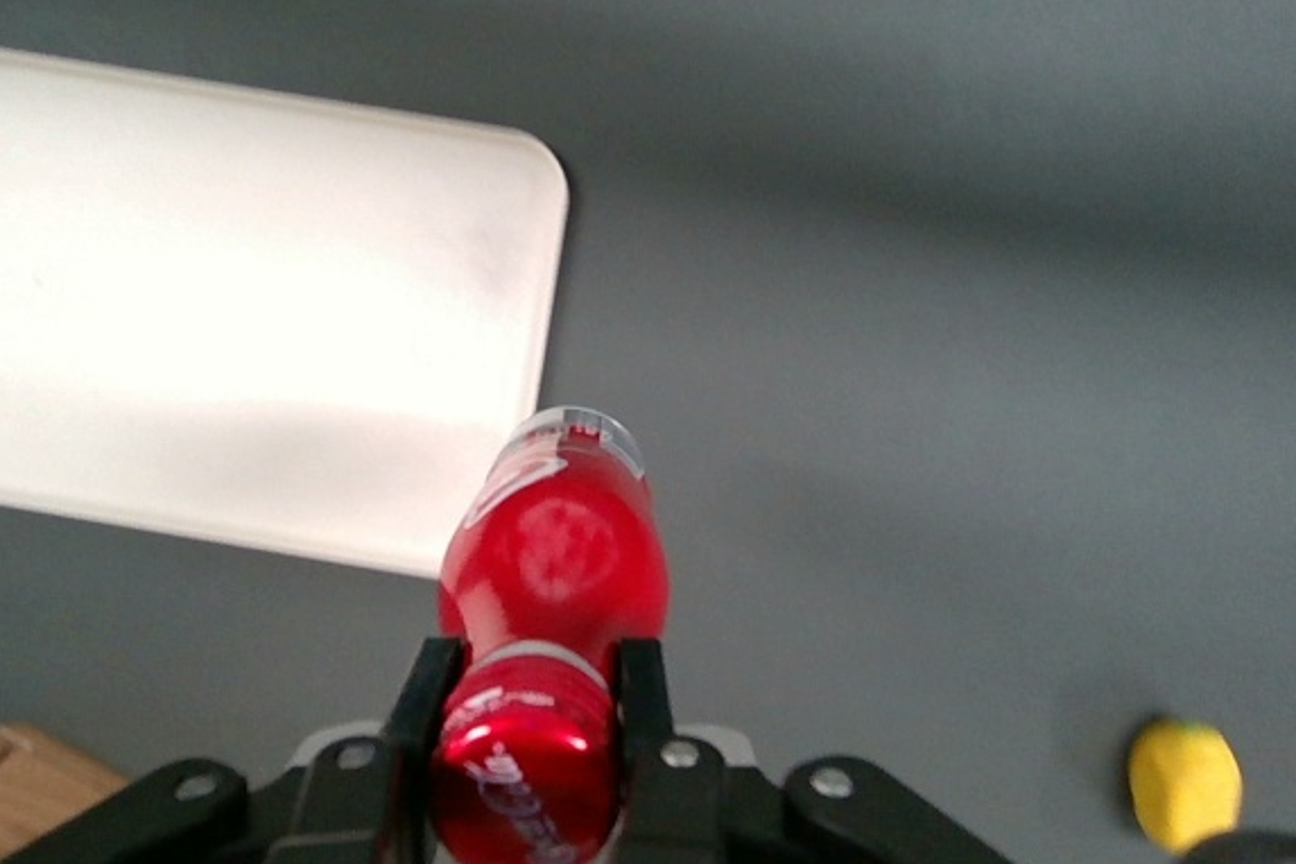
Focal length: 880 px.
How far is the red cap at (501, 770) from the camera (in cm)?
11.9
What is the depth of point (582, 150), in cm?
50.9
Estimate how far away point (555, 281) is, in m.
0.517
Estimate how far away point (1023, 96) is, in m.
0.506
